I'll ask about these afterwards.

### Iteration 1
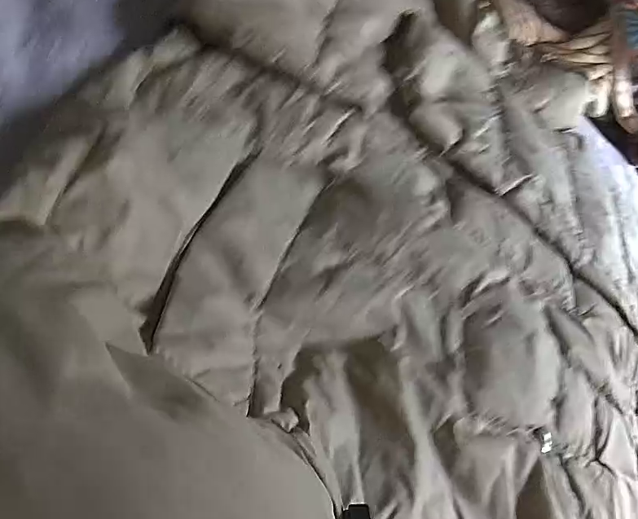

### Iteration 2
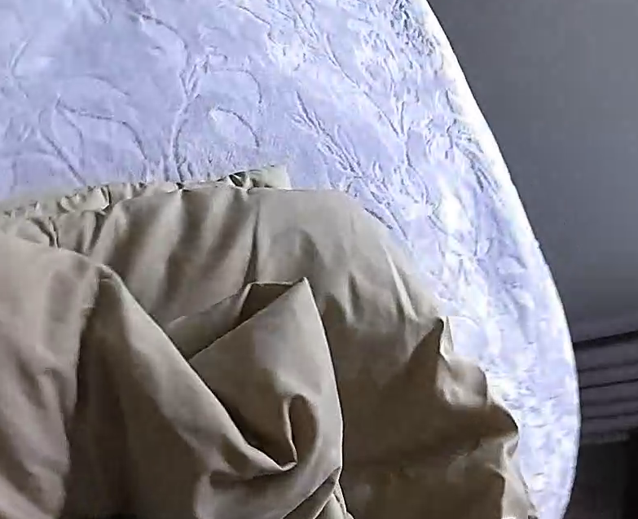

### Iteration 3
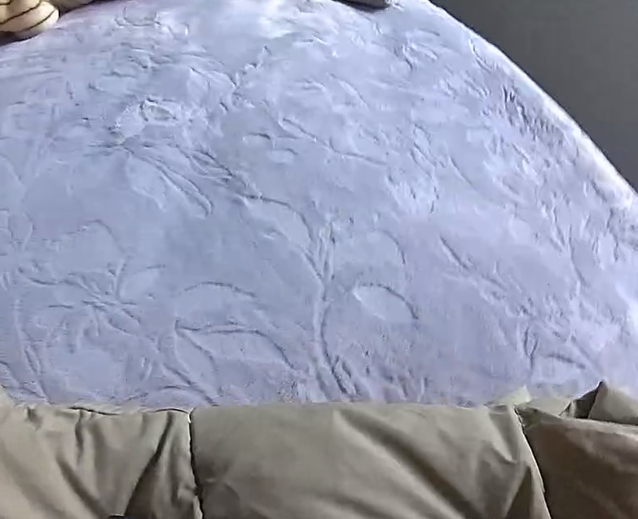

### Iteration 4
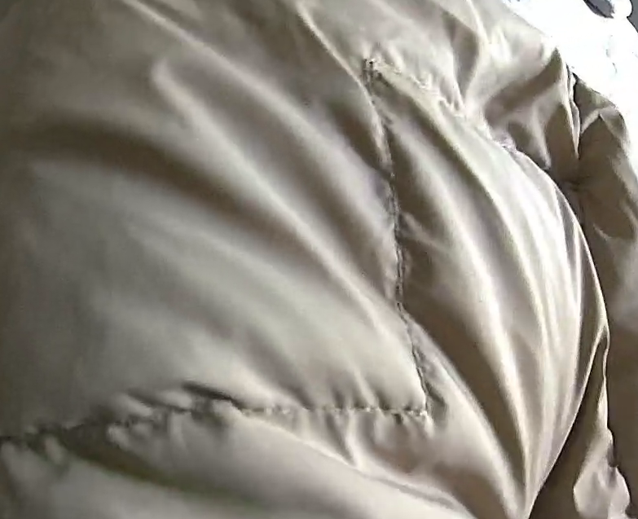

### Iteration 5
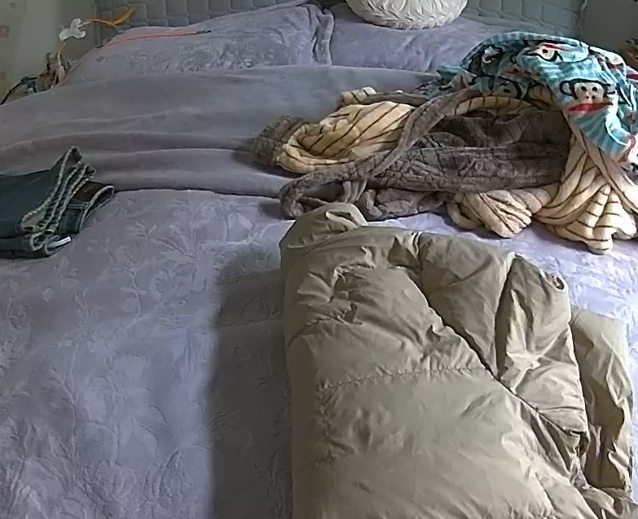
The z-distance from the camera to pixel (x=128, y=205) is 74.0 cm.
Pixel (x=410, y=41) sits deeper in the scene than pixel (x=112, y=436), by 83.0 cm.
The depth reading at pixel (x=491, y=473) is 29.4 cm.
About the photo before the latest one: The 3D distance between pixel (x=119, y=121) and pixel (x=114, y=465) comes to 5.2 cm.
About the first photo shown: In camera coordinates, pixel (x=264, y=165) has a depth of 23.9 cm.
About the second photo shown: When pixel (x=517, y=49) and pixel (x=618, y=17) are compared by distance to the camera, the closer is pixel (x=618, y=17).
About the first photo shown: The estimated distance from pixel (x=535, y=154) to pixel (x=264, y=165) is 26.2 cm.
